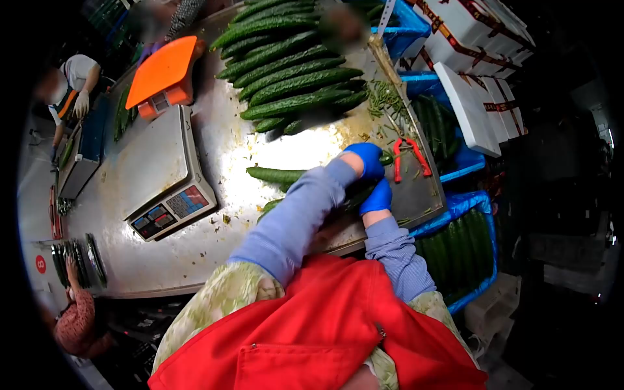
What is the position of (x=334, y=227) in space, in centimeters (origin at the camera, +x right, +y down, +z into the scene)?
(3.4, 8.3, 50.7)

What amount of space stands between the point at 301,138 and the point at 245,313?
0.44 meters

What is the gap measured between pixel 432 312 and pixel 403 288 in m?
0.07

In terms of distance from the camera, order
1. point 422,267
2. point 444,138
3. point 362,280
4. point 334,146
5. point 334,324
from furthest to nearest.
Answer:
point 444,138 → point 334,146 → point 422,267 → point 362,280 → point 334,324

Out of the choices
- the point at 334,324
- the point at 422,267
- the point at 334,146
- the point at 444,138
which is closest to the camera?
the point at 334,324

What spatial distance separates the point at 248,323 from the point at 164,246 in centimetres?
56.2

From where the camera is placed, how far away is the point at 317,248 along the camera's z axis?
0.49 metres

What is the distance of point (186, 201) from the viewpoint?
429 mm

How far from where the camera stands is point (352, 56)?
0.52 metres

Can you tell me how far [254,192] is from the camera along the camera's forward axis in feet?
1.63

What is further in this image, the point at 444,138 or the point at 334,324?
the point at 444,138

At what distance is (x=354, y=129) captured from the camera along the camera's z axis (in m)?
0.51

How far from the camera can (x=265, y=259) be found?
9.68 inches

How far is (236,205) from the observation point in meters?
0.49

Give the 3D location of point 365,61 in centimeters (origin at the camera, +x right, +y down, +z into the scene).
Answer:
(14.0, -42.5, 52.5)

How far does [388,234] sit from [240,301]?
0.905 feet

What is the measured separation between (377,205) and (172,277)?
65.8 centimetres

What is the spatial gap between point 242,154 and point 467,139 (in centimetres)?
73.2

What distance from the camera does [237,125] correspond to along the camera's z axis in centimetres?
50.4

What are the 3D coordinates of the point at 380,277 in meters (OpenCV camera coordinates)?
(0.087, 0.123, 0.271)

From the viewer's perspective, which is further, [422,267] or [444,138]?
[444,138]

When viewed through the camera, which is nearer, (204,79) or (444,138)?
(204,79)

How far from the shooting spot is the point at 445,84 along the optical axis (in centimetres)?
58.0
